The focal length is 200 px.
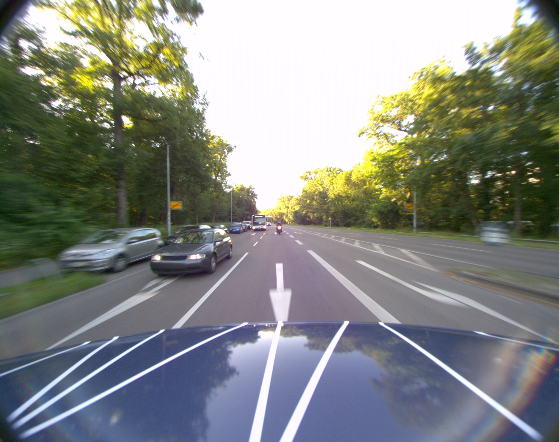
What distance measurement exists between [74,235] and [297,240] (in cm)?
1409

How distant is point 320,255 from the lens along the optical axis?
31.6 feet

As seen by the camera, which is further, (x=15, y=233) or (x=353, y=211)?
(x=353, y=211)

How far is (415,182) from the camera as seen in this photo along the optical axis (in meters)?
16.7

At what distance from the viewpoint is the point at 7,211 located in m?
8.13

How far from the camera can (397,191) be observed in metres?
27.9

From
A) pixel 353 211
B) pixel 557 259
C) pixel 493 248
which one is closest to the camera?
pixel 493 248

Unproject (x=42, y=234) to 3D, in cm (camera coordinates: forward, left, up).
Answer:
(768, 932, -45)

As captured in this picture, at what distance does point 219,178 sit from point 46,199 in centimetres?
3624

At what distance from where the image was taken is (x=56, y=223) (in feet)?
26.8

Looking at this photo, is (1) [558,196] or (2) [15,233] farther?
(1) [558,196]

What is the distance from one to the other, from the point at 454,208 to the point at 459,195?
4.99ft

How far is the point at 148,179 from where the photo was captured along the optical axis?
1847 cm

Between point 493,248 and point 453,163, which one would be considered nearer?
point 493,248

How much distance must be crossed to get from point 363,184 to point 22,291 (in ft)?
145

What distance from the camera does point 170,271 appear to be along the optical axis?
532cm

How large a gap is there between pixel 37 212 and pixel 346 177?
5080 cm

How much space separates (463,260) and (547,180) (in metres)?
10.8

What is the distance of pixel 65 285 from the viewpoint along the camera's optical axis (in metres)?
5.39

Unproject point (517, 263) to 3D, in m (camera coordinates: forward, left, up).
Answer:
(6.87, -8.31, -1.42)

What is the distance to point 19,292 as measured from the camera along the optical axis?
4697mm

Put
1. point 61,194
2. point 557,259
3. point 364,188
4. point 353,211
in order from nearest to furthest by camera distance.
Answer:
point 557,259
point 61,194
point 353,211
point 364,188

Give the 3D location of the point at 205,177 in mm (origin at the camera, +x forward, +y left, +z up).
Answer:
(20691, 7875, 4752)
